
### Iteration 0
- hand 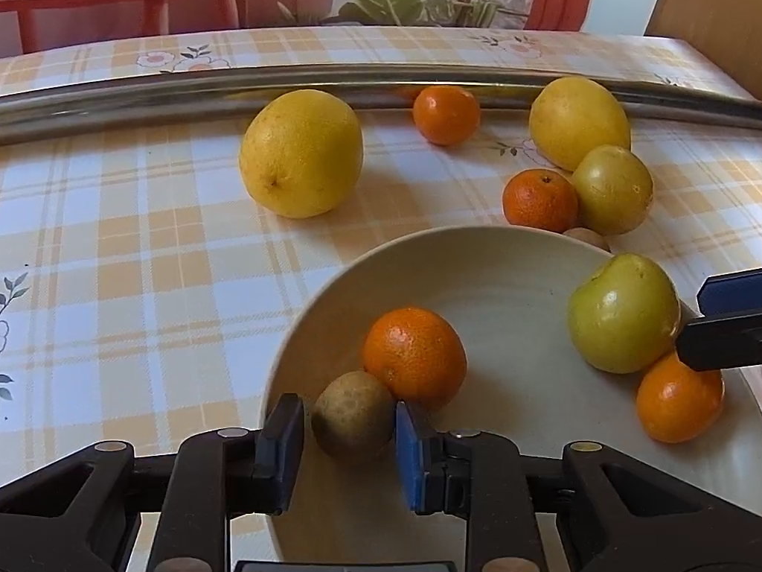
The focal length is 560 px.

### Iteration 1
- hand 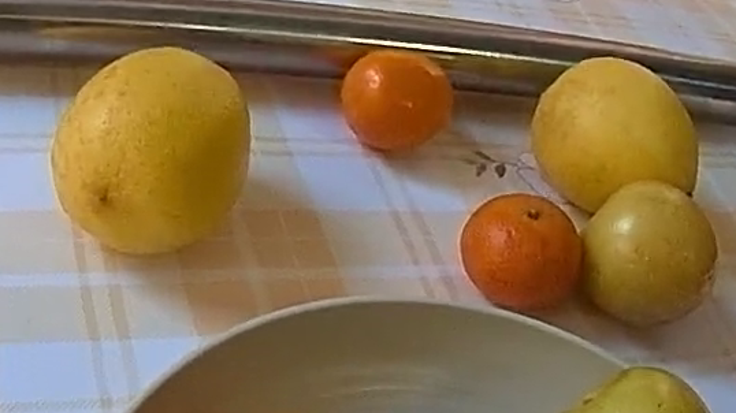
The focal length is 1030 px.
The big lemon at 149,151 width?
55 mm.

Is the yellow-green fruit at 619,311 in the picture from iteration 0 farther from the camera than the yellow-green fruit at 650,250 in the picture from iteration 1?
No.

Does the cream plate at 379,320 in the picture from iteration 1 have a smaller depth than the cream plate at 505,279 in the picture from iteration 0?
No.

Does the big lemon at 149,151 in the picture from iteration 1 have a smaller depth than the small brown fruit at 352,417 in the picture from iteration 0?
No.

